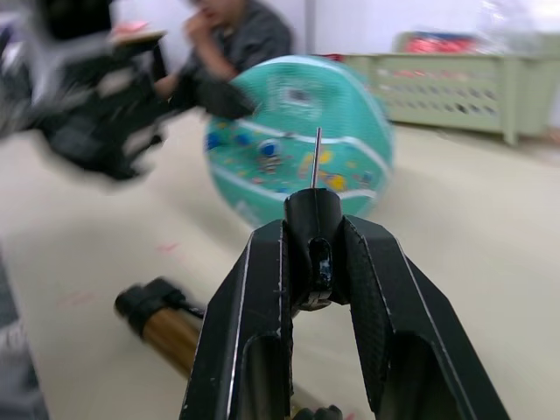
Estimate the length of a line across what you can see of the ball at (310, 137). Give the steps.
Physical span ≈ 16.1 cm
Edges: (207, 148), (391, 129)
Span in the image = sqrt((391 - 207)^2 + (148 - 129)^2) = 185 px
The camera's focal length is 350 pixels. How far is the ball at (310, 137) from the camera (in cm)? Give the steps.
Distance from the camera = focal length * physical span / span in the image = 350 * 16.1 / 185 = 30.5 cm
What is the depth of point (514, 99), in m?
0.45
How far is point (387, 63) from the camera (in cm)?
52.7
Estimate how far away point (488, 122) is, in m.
0.48
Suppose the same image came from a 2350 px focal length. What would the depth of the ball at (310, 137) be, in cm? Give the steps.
Distance from the camera = focal length * physical span / span in the image = 2350 * 16.1 / 185 = 204.5 cm
